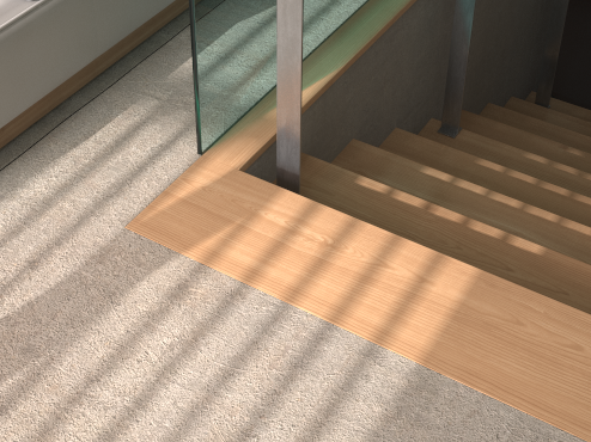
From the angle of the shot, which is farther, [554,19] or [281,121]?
[554,19]

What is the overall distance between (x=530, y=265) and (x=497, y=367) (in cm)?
52

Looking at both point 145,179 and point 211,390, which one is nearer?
point 211,390

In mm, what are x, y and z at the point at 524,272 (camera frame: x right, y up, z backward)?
(572, -127, -2675)

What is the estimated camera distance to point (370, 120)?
3404 mm

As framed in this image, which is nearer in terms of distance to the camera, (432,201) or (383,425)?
(383,425)

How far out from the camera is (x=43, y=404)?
2.16 meters

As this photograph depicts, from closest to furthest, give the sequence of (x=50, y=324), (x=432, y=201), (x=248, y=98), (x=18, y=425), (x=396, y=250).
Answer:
1. (x=18, y=425)
2. (x=50, y=324)
3. (x=396, y=250)
4. (x=248, y=98)
5. (x=432, y=201)

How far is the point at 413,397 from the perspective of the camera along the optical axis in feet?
7.16

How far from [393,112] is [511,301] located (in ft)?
4.33

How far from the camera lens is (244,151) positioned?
2.75m

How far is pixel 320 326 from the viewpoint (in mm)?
2316

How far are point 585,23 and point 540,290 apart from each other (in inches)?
149

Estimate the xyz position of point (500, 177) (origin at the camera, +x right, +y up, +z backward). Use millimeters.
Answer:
(669, 144, -3458)

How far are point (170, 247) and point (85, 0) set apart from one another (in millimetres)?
723

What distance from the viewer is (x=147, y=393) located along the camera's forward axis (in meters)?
2.18

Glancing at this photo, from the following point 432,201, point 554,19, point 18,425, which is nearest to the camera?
point 18,425

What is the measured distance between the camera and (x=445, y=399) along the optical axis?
7.15 feet

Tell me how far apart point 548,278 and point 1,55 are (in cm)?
145

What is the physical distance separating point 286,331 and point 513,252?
28.8 inches

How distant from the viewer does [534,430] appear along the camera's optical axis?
213 centimetres

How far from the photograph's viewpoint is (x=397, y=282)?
2415 millimetres

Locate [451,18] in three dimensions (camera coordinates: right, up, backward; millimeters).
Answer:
(562, 727, -3750)
